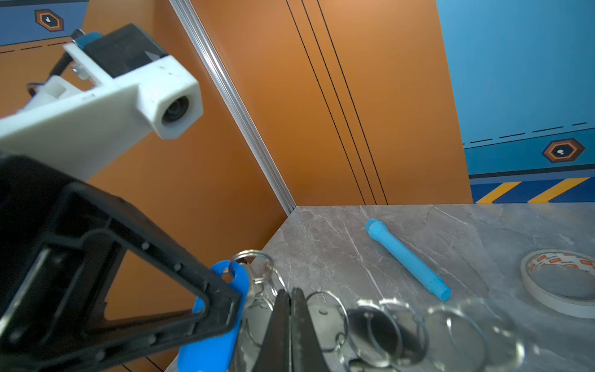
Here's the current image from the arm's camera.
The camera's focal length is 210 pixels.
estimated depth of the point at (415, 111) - 47.9 centimetres
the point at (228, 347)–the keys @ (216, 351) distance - 0.5 centimetres
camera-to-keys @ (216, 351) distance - 9.3 centimetres
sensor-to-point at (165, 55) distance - 11.1 centimetres
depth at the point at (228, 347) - 9.4 centimetres
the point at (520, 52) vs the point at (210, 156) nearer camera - the point at (520, 52)
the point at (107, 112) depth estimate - 9.7 centimetres
